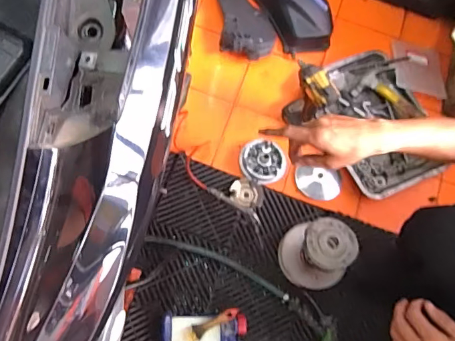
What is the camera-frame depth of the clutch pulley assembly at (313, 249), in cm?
100.8
